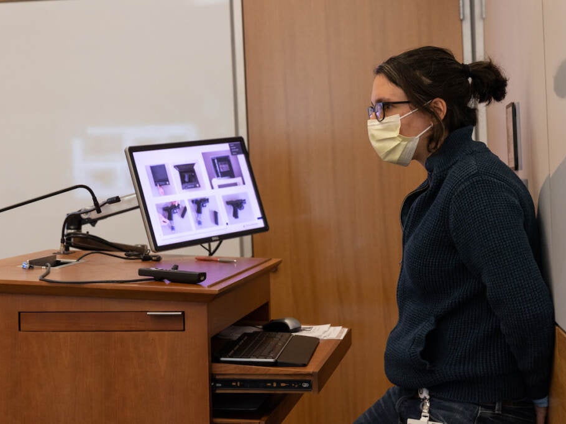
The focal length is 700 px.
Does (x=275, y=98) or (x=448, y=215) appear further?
(x=275, y=98)

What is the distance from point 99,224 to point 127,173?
268 mm

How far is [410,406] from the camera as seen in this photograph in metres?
1.52

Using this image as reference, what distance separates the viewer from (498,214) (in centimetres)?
132

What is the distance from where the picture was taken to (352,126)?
2.99 meters

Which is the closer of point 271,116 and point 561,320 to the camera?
point 561,320

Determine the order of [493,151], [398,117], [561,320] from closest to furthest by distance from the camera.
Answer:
[561,320], [398,117], [493,151]

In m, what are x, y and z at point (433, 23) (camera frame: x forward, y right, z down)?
(2.92, 0.63, -0.79)

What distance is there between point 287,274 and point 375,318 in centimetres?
42

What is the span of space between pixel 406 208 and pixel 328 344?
453mm

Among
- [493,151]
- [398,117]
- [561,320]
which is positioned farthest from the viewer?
[493,151]

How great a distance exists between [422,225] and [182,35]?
6.31ft

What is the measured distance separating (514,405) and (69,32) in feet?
8.31

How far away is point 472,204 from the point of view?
1.35m

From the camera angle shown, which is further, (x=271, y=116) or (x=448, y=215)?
(x=271, y=116)

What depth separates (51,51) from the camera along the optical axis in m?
3.14

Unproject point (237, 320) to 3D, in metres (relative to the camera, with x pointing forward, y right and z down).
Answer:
(1.91, -0.12, 0.30)

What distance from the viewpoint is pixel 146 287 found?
1.66 metres

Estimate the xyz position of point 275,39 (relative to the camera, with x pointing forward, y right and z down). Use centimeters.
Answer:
(301, -3, -75)

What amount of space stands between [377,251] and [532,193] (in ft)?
4.41

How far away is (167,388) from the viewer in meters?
1.67

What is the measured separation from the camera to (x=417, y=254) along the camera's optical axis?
1456 mm

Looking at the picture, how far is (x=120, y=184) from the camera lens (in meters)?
3.14
